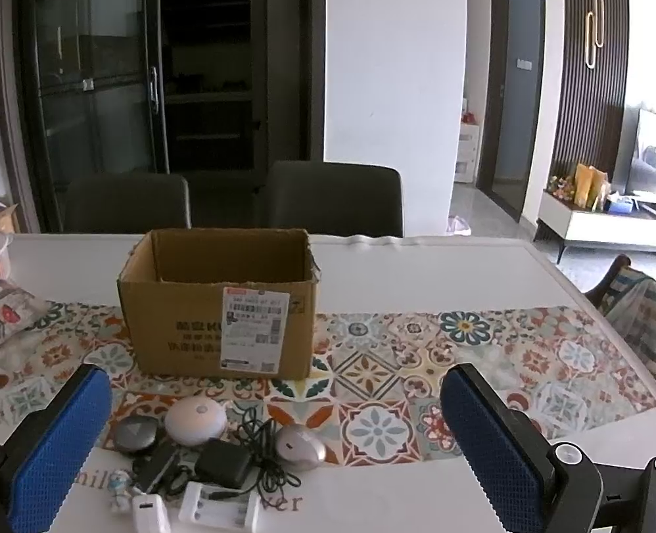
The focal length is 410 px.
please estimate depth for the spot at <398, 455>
Close to 43.0 centimeters.

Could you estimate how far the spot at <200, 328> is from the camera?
It's about 46.9 centimeters away.

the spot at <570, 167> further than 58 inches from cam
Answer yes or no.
yes

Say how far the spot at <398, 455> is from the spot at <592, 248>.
About 289.7 centimeters, straight-line.

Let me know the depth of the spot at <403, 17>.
Around 142.2 centimeters.

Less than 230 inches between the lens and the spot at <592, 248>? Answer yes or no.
yes

